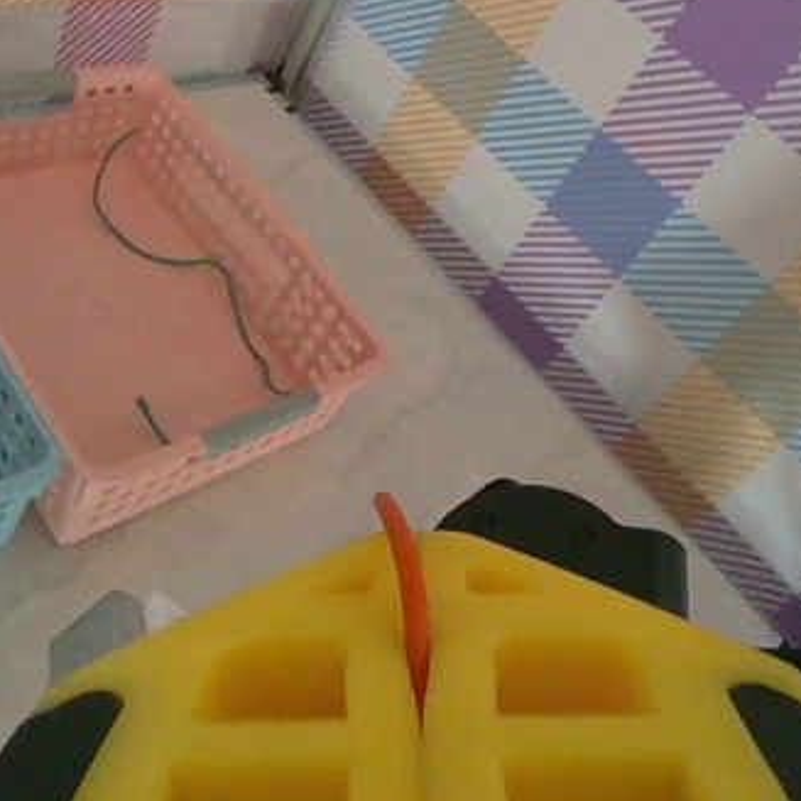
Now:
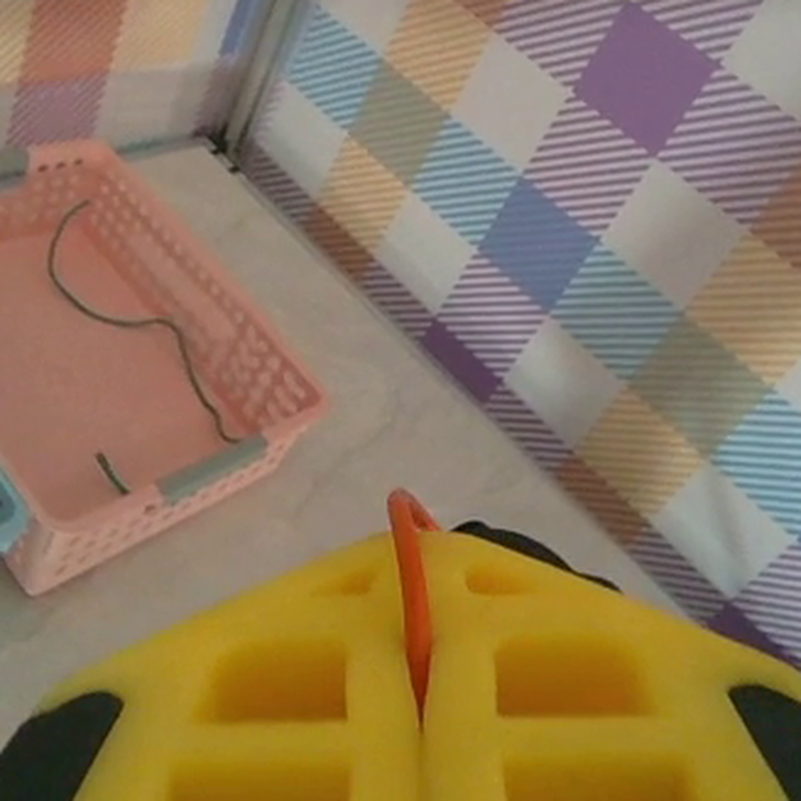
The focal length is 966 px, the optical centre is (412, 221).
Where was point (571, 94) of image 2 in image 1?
[662, 41]
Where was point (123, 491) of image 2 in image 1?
[164, 440]
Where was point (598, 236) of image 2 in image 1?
[681, 197]
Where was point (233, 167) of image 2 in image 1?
[289, 107]
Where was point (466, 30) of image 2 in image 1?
out of view
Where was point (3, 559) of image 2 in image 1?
[34, 504]
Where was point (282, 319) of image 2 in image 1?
[336, 268]
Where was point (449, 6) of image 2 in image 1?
out of view
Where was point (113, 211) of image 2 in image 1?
[164, 143]
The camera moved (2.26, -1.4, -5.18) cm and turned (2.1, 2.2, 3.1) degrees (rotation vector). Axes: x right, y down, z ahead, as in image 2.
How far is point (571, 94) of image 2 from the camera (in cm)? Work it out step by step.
Same point in image 1: (662, 41)
Lens distortion: small
Corrected for the turn = (662, 41) rotated by (-2.1, -2.2, -3.1) degrees = (612, 67)
Shift in x = 612 − 571 = 41 px
Pixels from centre = 612 − 412 = 200 px
Depth = (focal length × move right − pixels from centre × move ahead) ÷ shift = (966 × 2.26 − 200 × (-5.18)) ÷ 41 = (2183.16 − (-1036)) ÷ 41 = 3219.16 ÷ 41 = 78.5 cm
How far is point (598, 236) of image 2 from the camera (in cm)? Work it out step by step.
Same point in image 1: (681, 197)
Lens distortion: small
Corrected for the turn = (681, 197) rotated by (-2.1, -2.2, -3.1) degrees = (641, 219)
Shift in x = 641 − 598 = 43 px
Pixels from centre = 641 − 412 = 229 px
Depth = (focal length × move right − pixels from centre × move ahead) ÷ shift = (966 × 2.26 − 229 × (-5.18)) ÷ 43 = (2183.16 − (-1186.22)) ÷ 43 = 3369.38 ÷ 43 = 78.4 cm
